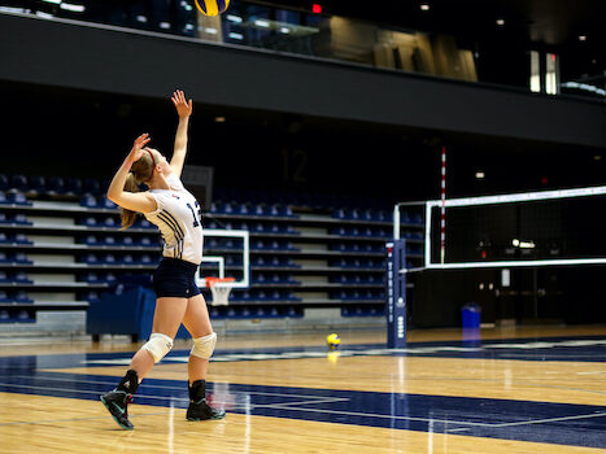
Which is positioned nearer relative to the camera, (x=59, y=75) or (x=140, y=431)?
(x=140, y=431)

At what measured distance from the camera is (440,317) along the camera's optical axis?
875 inches

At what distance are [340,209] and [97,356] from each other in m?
11.0

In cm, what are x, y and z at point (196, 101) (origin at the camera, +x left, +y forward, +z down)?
(181, 1647, -212)

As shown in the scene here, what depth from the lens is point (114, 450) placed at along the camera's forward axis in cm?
396

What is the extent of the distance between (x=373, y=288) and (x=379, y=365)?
44.4ft

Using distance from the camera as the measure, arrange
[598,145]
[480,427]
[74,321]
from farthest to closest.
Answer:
[598,145] → [74,321] → [480,427]

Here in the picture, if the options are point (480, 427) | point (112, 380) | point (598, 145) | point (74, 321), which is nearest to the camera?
point (480, 427)

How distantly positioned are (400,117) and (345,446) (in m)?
15.1

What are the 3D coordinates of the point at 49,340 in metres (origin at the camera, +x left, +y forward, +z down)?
(4.50, 17.22, 2.02)

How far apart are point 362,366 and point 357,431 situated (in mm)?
4822

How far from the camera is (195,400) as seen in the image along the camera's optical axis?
4.94 metres

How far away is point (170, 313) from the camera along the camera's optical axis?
477cm

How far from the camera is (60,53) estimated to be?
15098mm

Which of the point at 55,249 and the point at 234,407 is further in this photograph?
the point at 55,249

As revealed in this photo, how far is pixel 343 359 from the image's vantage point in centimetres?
1036

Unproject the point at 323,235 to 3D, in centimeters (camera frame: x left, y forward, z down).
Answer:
(-46, 2173, 19)

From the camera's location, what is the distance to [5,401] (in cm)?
608

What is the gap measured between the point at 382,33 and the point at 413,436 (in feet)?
50.5

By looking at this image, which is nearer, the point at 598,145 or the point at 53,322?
the point at 53,322

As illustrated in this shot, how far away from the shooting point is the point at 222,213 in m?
19.8

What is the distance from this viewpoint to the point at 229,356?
37.8 ft

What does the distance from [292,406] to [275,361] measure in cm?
470
